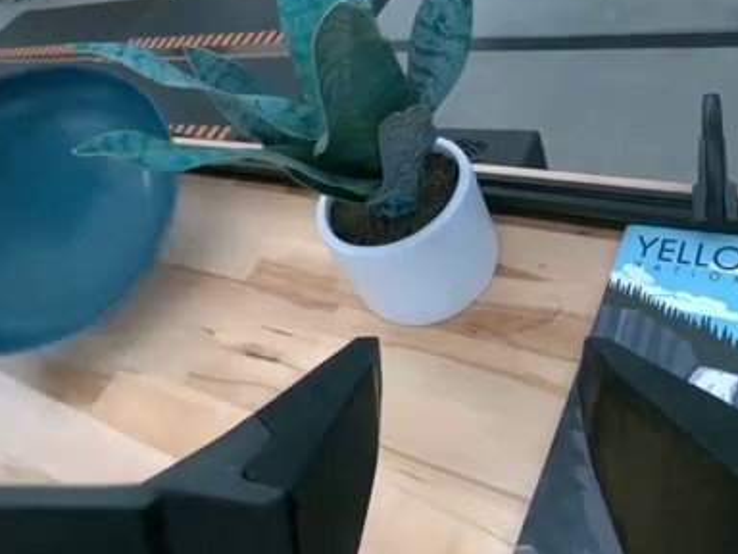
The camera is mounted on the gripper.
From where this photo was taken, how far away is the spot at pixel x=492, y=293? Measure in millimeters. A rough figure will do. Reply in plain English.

It's 394 mm away.

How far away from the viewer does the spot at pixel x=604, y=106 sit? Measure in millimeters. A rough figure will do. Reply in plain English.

Somewhere near 1764 mm.

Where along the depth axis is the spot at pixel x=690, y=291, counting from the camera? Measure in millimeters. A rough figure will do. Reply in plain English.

Approximately 334 mm.

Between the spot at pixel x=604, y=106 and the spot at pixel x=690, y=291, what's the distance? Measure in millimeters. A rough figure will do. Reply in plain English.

Somewhere around 1599 mm.

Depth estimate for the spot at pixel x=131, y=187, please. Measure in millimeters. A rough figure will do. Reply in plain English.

533 mm.

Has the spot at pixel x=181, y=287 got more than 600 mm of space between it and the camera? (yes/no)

no

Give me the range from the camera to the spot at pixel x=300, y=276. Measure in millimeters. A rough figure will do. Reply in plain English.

I'd estimate 469 mm.

